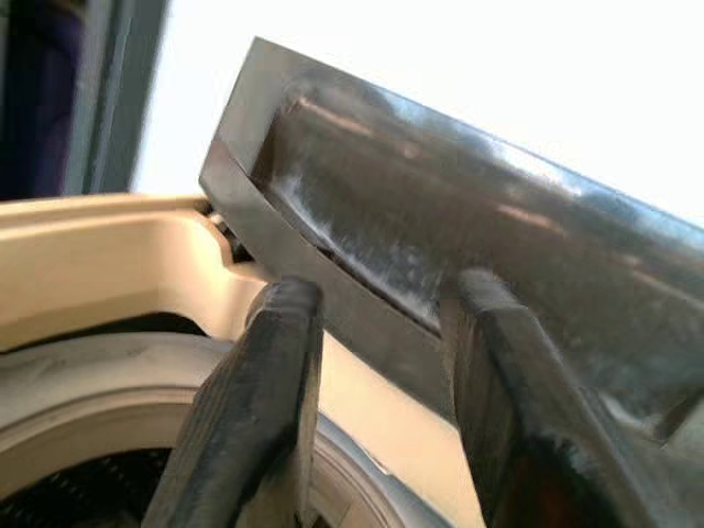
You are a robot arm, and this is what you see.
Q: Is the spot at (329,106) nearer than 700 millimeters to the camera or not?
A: yes
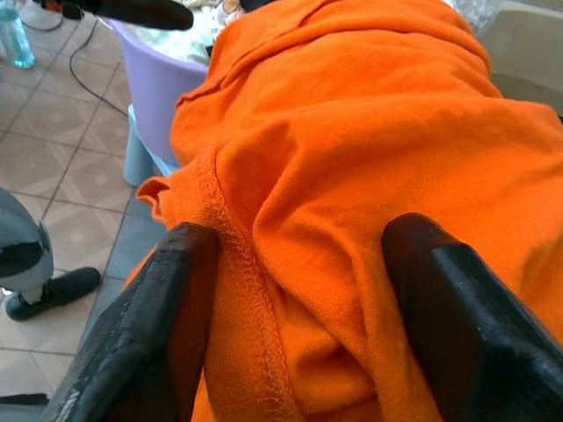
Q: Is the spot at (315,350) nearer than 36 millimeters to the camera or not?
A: no
